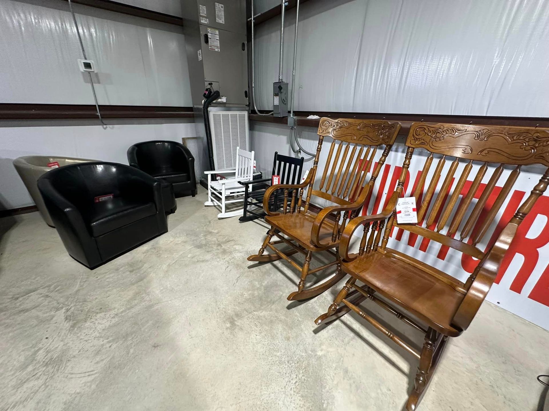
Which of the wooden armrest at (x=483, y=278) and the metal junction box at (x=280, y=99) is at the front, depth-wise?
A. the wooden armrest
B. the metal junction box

A

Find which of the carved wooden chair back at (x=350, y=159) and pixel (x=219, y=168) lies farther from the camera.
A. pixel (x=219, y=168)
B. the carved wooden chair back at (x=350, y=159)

A

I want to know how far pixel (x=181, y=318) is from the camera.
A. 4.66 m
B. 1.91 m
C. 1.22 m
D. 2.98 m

C

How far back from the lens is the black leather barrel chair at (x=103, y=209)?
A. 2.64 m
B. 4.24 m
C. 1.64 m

C

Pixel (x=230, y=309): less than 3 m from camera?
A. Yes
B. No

A

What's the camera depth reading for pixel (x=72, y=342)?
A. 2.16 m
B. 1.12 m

B

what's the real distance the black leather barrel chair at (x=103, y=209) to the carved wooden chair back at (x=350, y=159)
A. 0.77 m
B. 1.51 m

B

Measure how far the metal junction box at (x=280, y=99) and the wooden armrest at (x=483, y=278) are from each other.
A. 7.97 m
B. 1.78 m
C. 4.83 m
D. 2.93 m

B

